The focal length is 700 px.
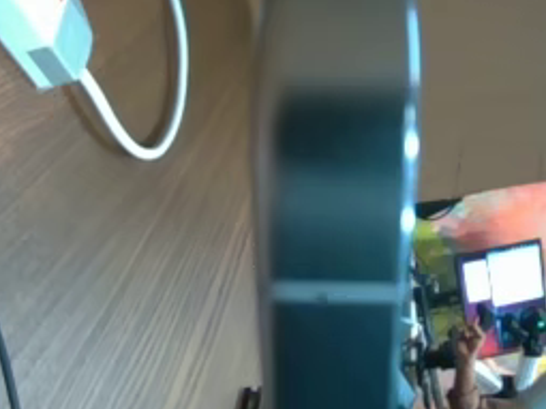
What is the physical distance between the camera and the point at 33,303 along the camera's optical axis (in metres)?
0.379

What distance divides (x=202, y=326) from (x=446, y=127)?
0.476 metres

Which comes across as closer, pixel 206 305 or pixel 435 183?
pixel 206 305

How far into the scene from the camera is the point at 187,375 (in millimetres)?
549

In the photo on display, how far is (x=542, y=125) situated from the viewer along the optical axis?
896 mm

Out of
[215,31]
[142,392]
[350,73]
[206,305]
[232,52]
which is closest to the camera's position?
[350,73]

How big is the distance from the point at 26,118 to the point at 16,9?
6.1cm

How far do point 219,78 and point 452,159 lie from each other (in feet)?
1.230

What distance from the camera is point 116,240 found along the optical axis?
47.4 cm

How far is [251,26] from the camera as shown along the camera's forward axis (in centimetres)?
86.1

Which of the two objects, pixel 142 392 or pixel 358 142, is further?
pixel 142 392

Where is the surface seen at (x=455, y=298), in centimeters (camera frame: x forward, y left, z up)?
(260.0, -69.5, -35.8)

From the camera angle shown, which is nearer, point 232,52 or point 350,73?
point 350,73

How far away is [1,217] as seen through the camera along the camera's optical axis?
0.363 m

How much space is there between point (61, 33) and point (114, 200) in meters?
0.125

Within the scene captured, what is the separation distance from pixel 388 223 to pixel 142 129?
1.630 ft

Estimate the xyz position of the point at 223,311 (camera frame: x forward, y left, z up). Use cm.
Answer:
(64.4, 4.4, -9.8)

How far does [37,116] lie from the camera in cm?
40.6

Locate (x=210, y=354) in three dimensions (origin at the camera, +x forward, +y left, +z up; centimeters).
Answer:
(60.2, 5.2, -12.8)

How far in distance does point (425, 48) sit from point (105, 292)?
55.9cm

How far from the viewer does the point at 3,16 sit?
364mm

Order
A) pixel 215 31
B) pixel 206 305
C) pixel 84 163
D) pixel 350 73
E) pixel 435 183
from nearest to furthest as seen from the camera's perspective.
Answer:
1. pixel 350 73
2. pixel 84 163
3. pixel 206 305
4. pixel 215 31
5. pixel 435 183

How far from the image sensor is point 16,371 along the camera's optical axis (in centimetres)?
35.8
